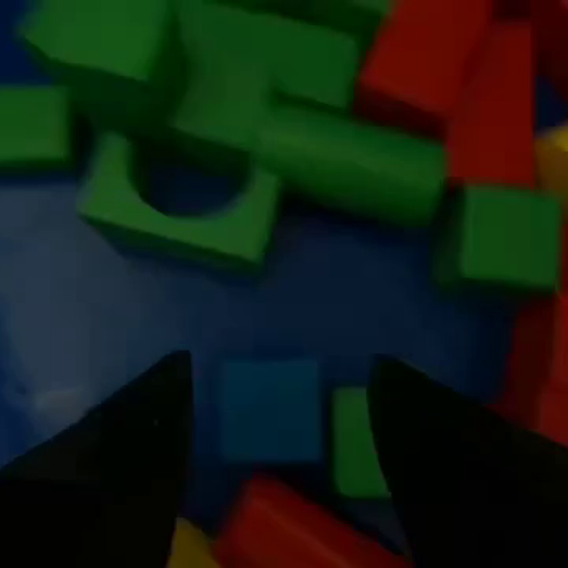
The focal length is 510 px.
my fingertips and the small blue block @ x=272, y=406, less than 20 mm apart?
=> no
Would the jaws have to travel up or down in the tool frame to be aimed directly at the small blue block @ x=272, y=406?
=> down
